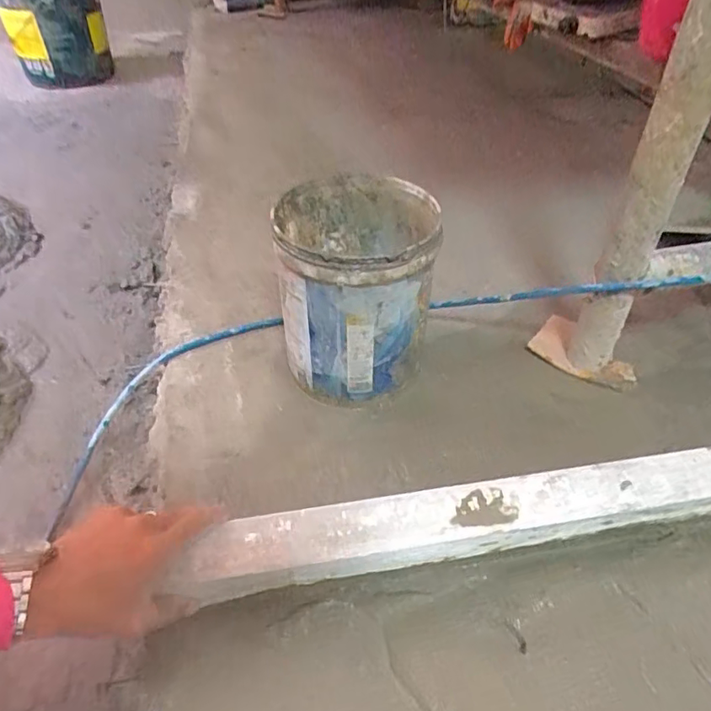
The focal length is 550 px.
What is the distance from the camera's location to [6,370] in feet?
2.368

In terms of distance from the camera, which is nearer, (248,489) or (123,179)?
(248,489)

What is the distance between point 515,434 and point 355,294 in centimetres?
24.0

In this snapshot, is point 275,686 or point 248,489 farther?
point 248,489

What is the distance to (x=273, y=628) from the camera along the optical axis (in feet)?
1.483

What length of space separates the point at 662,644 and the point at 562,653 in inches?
3.25

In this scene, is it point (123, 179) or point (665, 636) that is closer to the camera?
point (665, 636)

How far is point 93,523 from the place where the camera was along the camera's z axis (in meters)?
0.392

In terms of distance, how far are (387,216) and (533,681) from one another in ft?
1.550

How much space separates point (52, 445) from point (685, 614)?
0.686 meters

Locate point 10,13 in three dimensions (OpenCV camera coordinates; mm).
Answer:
(-826, -818, 1313)

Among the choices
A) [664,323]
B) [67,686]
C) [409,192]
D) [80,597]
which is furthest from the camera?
[664,323]

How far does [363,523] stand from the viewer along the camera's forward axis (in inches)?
17.19

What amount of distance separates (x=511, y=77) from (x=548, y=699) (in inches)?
45.87

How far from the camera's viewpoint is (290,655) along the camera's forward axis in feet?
1.443

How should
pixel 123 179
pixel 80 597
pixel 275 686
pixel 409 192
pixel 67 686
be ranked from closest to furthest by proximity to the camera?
pixel 80 597, pixel 275 686, pixel 67 686, pixel 409 192, pixel 123 179

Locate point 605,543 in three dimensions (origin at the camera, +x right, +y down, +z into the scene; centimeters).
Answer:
(22.7, 17.1, 49.9)

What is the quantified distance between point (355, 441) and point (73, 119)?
1208 mm

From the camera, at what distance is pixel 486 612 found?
458mm

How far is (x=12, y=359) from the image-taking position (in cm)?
74.6

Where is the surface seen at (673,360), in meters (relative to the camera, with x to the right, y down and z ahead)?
(0.394, 0.007, 0.680)

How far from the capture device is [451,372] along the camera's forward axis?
661 millimetres

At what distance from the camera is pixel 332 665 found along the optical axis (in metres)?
0.432
